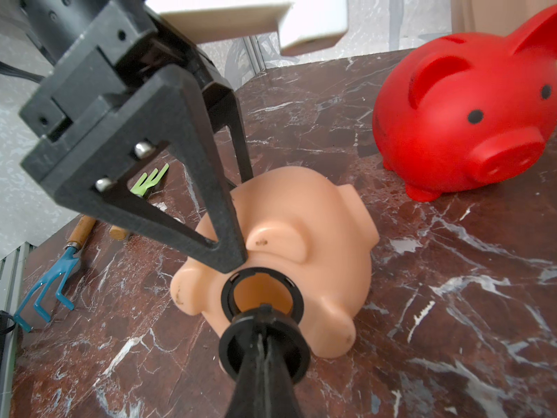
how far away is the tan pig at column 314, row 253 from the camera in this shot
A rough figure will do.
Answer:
Roughly 120 millimetres.
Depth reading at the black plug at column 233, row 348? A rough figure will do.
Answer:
Roughly 93 millimetres.
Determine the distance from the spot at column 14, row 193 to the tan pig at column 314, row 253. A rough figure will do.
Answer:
Roughly 641 millimetres.
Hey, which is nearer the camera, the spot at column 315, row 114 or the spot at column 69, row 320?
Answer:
The spot at column 69, row 320.
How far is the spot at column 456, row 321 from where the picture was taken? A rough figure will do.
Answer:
Roughly 154 millimetres.
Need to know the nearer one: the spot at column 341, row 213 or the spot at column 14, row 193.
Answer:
The spot at column 341, row 213.
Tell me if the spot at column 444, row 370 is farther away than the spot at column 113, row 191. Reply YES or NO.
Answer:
YES.
